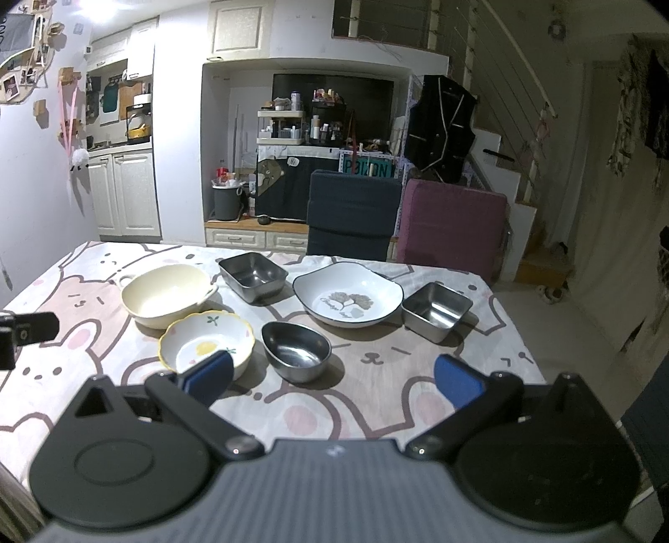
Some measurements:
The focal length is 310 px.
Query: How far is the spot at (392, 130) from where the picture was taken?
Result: about 89.3 inches
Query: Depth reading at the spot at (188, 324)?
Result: about 19.6 inches
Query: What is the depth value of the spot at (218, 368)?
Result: about 4.7 inches
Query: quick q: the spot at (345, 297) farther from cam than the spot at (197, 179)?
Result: no
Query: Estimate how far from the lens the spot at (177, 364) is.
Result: about 17.7 inches
